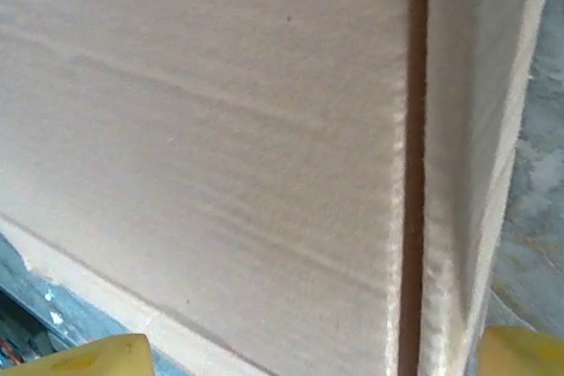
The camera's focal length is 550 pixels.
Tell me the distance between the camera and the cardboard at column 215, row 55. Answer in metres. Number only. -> 0.074
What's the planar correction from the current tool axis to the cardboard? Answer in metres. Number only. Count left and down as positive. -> (0.014, -0.051)
